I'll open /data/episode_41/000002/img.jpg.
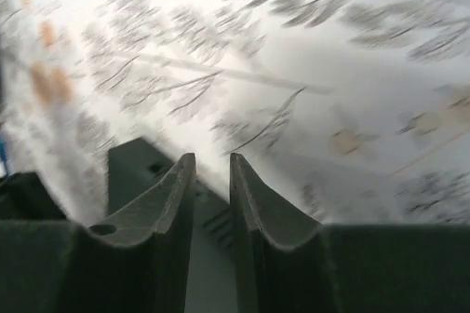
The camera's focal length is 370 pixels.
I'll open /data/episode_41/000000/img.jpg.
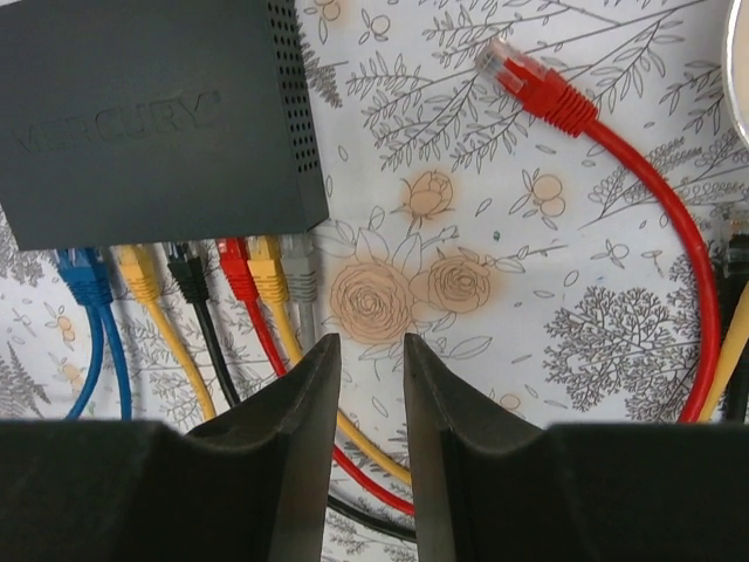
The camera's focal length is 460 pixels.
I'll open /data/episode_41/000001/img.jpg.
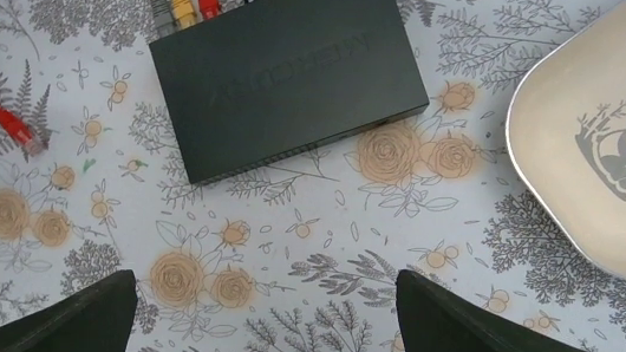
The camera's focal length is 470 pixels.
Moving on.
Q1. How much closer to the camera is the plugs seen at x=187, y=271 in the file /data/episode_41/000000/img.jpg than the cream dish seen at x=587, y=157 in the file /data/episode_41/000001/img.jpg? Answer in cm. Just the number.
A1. 7.2

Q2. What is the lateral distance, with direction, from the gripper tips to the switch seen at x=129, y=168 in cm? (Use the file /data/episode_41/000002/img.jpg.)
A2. left by 4.4

